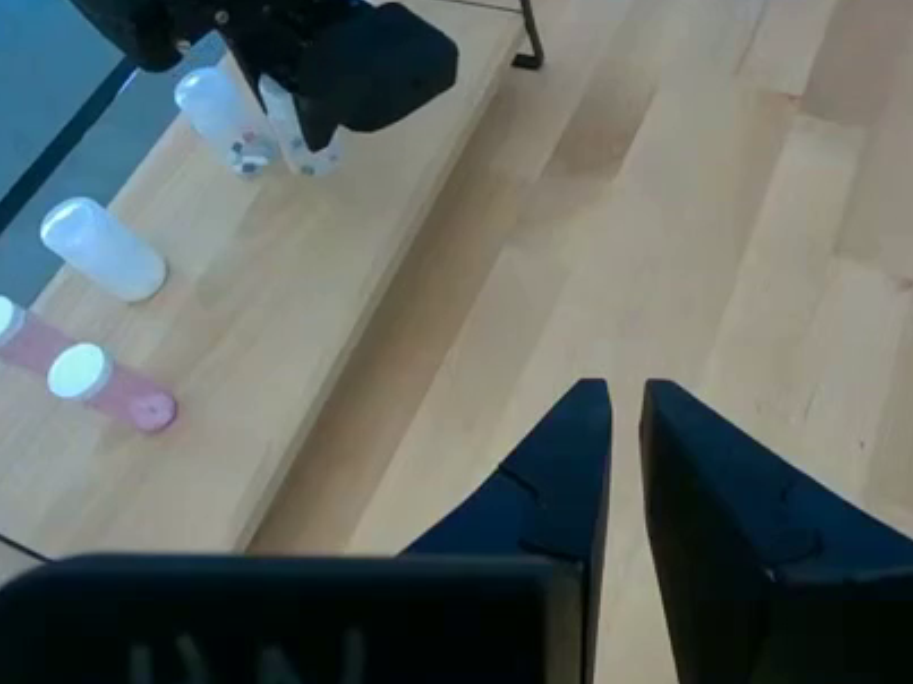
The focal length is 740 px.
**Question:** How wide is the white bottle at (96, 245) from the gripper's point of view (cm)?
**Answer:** 3.3 centimetres

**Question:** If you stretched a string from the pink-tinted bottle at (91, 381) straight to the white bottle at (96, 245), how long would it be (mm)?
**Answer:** 89 millimetres

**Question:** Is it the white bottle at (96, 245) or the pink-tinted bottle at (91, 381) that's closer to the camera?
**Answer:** The pink-tinted bottle

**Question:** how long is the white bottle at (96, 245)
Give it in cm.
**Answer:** 6.5 centimetres

